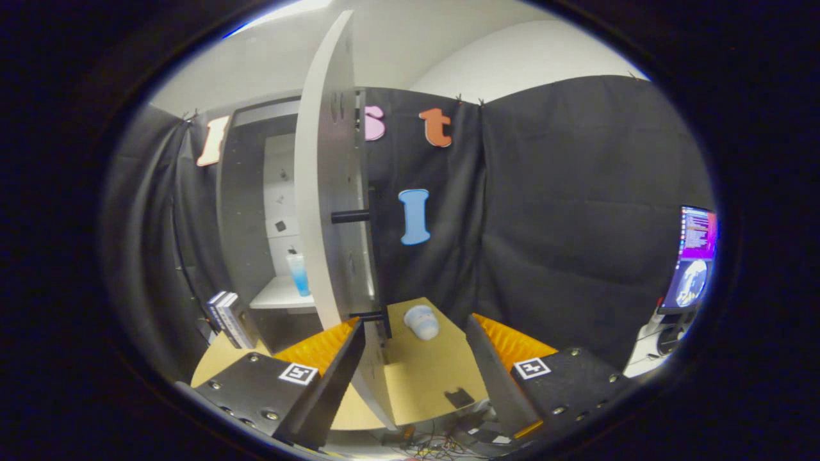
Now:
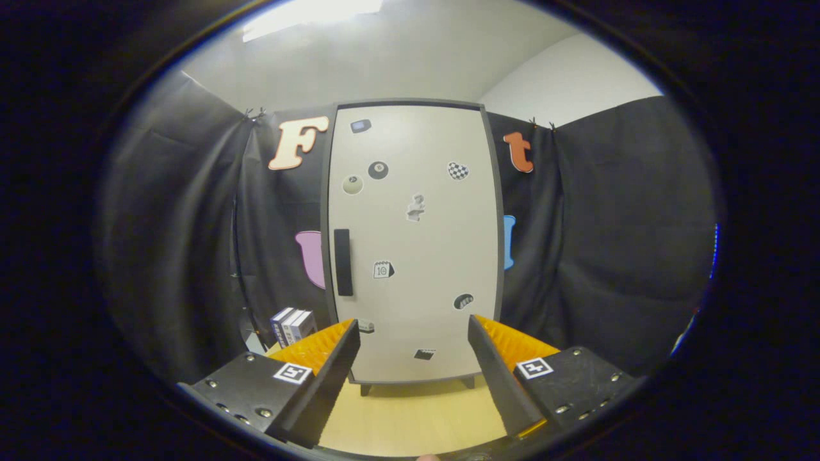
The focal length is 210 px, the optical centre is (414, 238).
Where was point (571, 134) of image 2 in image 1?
[498, 109]
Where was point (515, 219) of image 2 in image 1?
[428, 193]
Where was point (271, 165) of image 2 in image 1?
[199, 162]
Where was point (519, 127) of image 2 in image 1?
[441, 103]
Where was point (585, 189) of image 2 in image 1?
[510, 161]
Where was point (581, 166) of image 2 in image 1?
[507, 137]
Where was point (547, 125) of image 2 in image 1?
[475, 101]
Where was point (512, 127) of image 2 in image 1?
[432, 103]
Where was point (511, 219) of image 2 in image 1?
[424, 193]
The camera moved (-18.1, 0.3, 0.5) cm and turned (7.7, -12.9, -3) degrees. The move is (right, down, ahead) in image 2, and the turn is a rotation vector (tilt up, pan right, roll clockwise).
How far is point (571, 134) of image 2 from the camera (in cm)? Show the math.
Match in image 1: (498, 109)
Lens distortion: too large to triangulate
Depth ≈ 67.7 cm
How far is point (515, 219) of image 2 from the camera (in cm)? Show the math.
Match in image 1: (428, 193)
Lens distortion: too large to triangulate
Depth ≈ 83.6 cm
